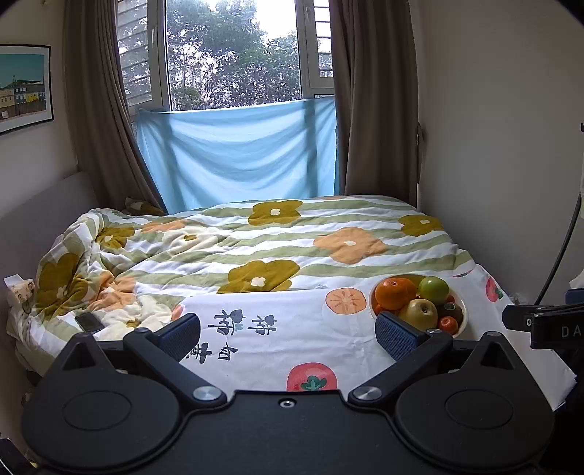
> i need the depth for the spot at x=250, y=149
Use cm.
165.2 cm, roughly.
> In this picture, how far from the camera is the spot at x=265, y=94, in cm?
I'd say 151.2 cm.
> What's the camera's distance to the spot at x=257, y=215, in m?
It's 1.400 m away.
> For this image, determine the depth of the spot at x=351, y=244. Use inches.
Depth: 42.9 in.
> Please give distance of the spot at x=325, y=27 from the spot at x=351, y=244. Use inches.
roughly 56.1 in
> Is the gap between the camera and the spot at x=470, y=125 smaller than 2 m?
yes
